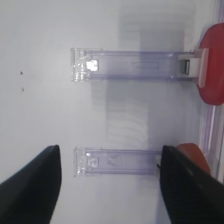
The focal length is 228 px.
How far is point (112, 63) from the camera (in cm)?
27.6
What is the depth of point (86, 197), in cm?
31.5
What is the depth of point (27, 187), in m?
0.078
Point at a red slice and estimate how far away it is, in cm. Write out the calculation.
Pixel: (219, 63)
Edges: (218, 105), (221, 23)
Size in the image = √((221 − 218)² + (105 − 23)²) = 82 px
Actual size ≈ 7.6 cm
Depth = focal length × actual size ÷ size in the image = 228 × 7.6 ÷ 82 = 21.1 cm
